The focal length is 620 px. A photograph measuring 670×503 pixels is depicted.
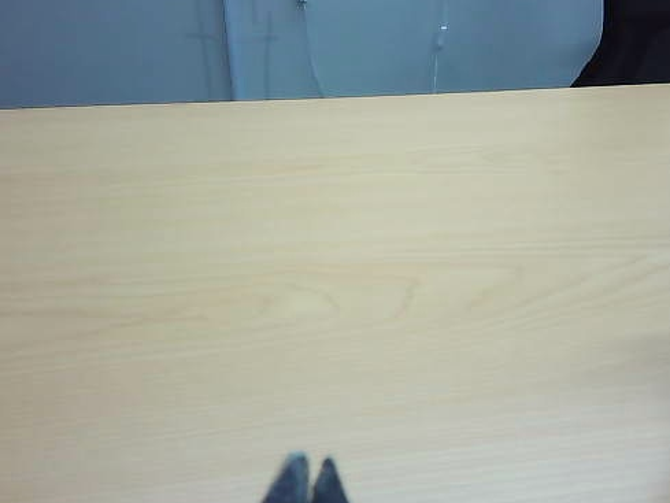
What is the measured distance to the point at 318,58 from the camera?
6.541 ft

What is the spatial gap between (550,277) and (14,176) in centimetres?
45.3

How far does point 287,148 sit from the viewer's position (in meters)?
0.60

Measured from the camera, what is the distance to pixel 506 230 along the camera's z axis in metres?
0.46

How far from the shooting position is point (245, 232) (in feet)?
1.53

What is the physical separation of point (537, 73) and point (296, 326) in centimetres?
195.1

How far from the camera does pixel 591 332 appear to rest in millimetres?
359

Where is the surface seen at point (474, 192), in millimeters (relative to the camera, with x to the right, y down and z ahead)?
(118, -50, 516)

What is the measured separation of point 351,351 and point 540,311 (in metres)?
0.12

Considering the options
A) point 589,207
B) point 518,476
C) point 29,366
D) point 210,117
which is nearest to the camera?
point 518,476

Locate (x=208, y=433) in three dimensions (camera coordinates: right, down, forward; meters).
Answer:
(-0.060, 0.087, 0.305)

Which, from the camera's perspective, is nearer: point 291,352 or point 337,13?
point 291,352

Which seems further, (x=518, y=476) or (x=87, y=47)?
(x=87, y=47)

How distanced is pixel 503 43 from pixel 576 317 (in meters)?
1.84

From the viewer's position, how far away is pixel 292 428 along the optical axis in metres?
0.31

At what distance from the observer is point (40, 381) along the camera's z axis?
33.9 cm

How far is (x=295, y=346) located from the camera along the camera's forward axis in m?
0.36

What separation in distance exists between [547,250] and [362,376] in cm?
18.4

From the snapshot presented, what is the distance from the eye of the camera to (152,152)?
23.56 inches

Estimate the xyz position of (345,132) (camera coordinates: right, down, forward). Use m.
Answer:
(0.011, -0.123, 0.639)

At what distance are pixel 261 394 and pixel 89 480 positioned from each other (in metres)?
0.09

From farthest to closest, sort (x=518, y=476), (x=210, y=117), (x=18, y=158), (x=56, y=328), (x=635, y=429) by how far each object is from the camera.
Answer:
(x=210, y=117) → (x=18, y=158) → (x=56, y=328) → (x=635, y=429) → (x=518, y=476)

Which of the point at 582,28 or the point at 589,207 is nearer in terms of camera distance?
the point at 589,207
